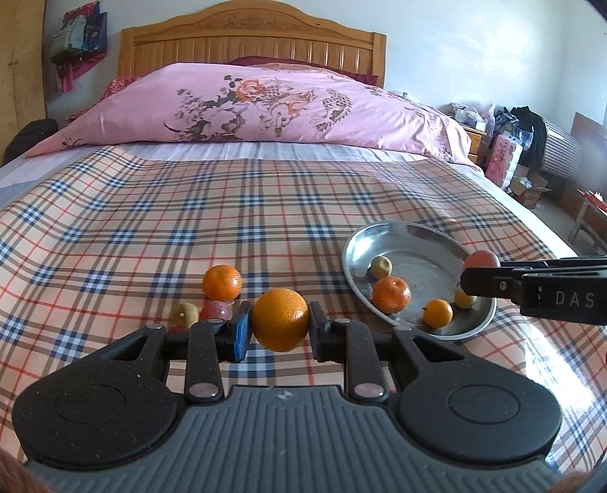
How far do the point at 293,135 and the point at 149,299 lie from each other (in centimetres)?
67.1

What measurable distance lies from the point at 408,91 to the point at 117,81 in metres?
2.137

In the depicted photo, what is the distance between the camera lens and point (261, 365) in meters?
0.232

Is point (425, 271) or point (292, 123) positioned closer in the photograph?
point (425, 271)

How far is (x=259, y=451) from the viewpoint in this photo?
0.042m

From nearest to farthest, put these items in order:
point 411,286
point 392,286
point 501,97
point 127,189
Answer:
point 392,286, point 411,286, point 127,189, point 501,97

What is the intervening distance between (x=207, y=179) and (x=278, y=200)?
16.3 centimetres

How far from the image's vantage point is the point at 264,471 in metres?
0.037

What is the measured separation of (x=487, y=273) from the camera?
0.135 meters

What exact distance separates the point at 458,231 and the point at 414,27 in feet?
7.131

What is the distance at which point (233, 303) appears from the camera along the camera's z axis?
0.964 feet

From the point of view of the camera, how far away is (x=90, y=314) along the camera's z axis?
0.252m

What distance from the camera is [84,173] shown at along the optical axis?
0.472m

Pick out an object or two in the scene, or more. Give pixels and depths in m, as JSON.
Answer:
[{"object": "small orange fruit", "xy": [437, 313], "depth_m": 0.267}, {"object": "steel plate", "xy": [357, 247], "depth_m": 0.357}, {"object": "reddish fruit", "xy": [215, 310], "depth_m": 0.259}, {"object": "tangerine", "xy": [391, 294], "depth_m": 0.277}, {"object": "pink floral quilt", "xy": [266, 110], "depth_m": 0.780}, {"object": "yellow-green fruit", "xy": [184, 313], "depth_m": 0.247}]

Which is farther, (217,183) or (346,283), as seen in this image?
(217,183)

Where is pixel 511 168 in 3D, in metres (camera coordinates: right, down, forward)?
(1.892, -0.607, 1.803)

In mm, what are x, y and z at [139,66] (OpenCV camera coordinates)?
(-1082, -1249, 1541)

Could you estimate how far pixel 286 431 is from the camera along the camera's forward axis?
4.7 centimetres
